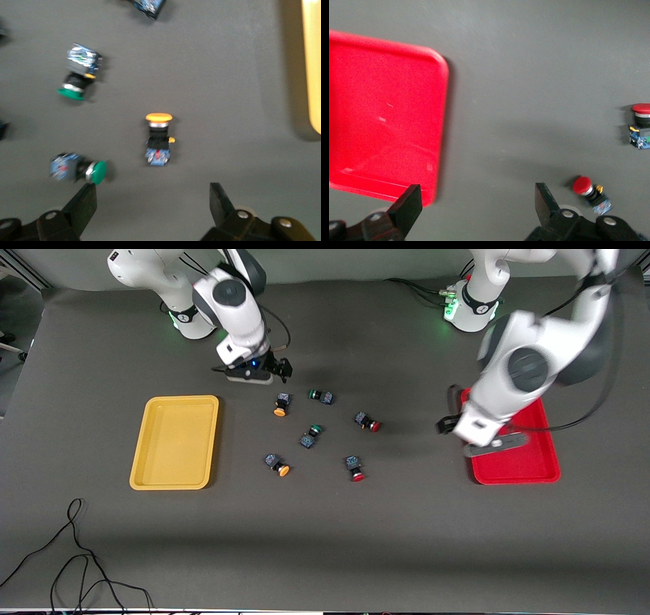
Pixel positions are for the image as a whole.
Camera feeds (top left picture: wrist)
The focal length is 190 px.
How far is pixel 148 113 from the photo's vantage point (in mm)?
313

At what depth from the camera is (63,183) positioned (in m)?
0.335

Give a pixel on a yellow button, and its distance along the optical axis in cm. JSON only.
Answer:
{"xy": [159, 137], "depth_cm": 29.3}

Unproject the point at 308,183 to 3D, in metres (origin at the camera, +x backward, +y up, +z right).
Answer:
(-0.316, -0.103, 0.241)

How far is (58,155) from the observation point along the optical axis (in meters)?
0.316

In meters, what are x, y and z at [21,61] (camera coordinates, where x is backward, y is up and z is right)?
(-0.310, 0.096, -0.226)

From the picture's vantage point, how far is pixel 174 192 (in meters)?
0.329

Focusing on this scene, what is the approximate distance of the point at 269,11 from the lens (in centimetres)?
28.3

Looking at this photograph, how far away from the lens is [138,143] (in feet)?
1.051

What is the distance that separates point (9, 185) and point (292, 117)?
1.617ft

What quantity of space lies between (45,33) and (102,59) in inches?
3.87

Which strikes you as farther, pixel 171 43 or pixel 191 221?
pixel 191 221

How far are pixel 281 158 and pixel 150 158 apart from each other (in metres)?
0.213

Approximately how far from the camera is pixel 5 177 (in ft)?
1.111

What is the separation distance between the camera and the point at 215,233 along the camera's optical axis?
8.4 cm

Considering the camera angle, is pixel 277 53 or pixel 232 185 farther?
pixel 232 185

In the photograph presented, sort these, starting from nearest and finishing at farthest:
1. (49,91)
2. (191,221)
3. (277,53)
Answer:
(277,53) → (49,91) → (191,221)

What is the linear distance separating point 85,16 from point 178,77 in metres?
0.171
